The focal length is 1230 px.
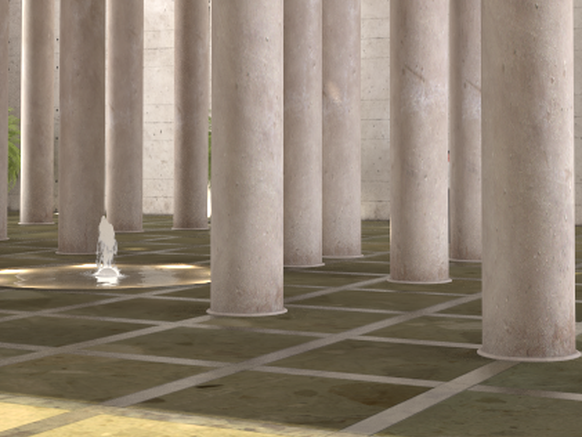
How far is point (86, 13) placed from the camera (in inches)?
839

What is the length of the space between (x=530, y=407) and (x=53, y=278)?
10188 mm

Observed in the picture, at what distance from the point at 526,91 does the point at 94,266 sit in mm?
9161

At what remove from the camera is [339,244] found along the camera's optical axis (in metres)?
20.6

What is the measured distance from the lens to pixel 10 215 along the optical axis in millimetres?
35602

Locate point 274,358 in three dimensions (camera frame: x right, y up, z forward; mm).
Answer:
(-137, -1177, 10511)

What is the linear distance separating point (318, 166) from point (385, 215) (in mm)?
12732

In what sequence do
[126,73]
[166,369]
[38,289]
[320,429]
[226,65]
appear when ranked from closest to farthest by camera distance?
[320,429] < [166,369] < [226,65] < [38,289] < [126,73]

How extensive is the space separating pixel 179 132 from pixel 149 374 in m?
18.9

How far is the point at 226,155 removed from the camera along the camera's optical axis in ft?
43.5

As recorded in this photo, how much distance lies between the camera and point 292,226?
18969mm

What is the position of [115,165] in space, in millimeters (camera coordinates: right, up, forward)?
(-3904, 1196, 27432)

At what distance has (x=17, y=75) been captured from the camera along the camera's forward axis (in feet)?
122

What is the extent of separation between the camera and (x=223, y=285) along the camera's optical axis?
13352mm

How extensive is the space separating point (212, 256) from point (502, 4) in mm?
4748

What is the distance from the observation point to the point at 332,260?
2009cm

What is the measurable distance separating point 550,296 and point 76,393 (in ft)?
13.1

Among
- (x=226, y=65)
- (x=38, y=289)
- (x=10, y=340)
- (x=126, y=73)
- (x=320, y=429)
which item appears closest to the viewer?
(x=320, y=429)

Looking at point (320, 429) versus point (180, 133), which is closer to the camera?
point (320, 429)

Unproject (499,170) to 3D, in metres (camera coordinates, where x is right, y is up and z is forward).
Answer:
(1.77, 0.40, 10.36)

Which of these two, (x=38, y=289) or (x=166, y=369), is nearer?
(x=166, y=369)

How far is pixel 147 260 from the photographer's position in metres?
20.2
